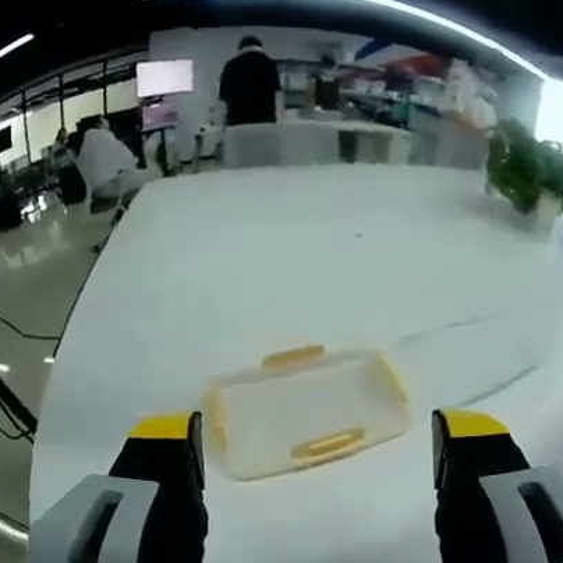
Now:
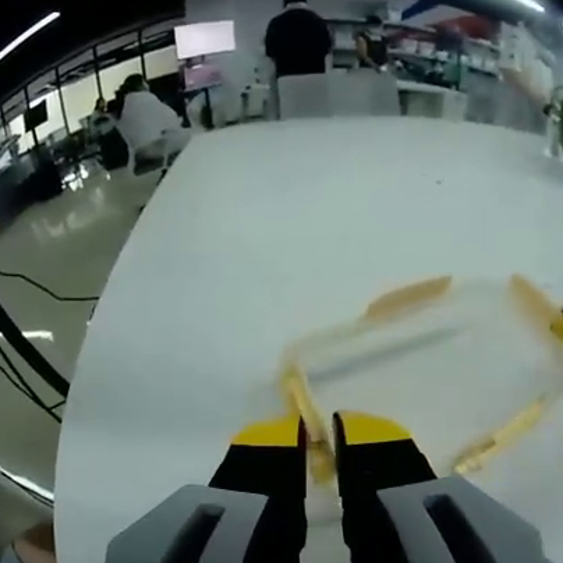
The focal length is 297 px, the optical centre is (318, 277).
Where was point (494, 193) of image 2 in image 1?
[416, 237]
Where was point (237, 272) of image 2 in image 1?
[178, 318]
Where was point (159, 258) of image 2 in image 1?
[114, 303]
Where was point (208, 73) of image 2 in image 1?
[165, 112]
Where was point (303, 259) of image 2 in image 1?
[233, 307]
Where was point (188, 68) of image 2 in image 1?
[147, 107]
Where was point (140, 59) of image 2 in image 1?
[102, 91]
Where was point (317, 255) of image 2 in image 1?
[245, 304]
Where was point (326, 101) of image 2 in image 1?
[271, 149]
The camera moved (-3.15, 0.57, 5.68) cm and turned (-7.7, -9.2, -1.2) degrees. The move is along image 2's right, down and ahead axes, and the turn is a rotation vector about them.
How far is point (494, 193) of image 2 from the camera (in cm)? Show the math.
In image 1: (416, 237)
Lens distortion: too large to triangulate
Depth ≈ 44.1 cm
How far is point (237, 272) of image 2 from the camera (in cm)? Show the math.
In image 1: (178, 318)
Lens distortion: too large to triangulate
Depth ≈ 30.4 cm
